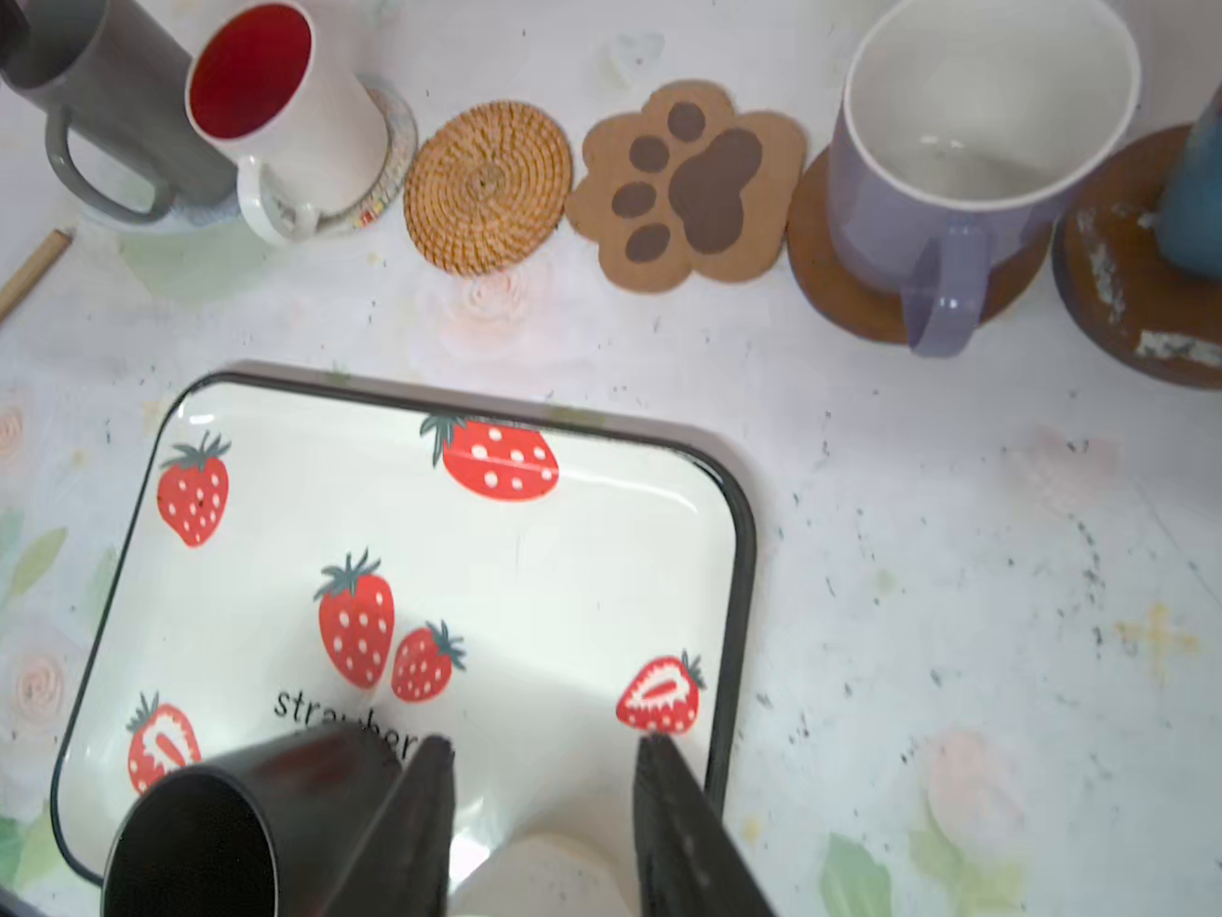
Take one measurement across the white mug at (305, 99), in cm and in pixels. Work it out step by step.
Physical span ≈ 8.0 cm
Edges: (229, 157), (349, 68)
Apparent span = √((349 − 229)² + (157 − 68)²) = 149 px
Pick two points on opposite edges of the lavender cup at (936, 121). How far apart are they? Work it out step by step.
Physical span ≈ 8.7 cm
Edges: (853, 59), (1059, 214)
Apparent span = √((1059 − 853)² + (214 − 59)²) = 258 px
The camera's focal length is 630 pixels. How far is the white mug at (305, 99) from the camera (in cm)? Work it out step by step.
Distance = focal length × physical span / apparent span = 630 × 8.0 / 149 = 33.8 cm
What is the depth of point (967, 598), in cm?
26.3
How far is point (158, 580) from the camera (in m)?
0.38
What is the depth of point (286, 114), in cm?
32.6
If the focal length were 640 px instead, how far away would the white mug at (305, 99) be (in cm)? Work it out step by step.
Distance = focal length × physical span / apparent span = 640 × 8.0 / 149 = 34.4 cm
